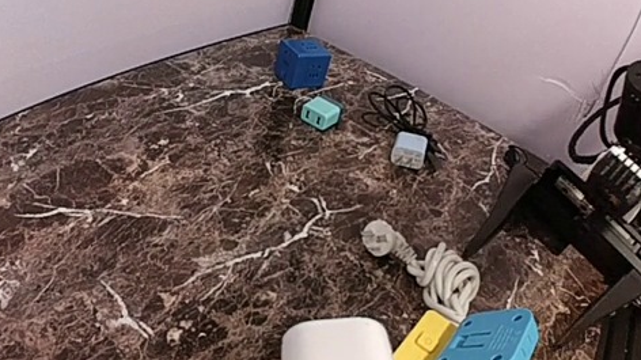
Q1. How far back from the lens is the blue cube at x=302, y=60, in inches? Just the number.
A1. 25.8

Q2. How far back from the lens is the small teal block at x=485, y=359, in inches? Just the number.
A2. 9.3

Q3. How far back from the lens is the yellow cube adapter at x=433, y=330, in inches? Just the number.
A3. 11.6

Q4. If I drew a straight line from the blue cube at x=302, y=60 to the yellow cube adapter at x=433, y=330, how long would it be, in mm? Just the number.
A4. 472

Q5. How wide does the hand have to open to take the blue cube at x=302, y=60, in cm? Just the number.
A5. 8.0

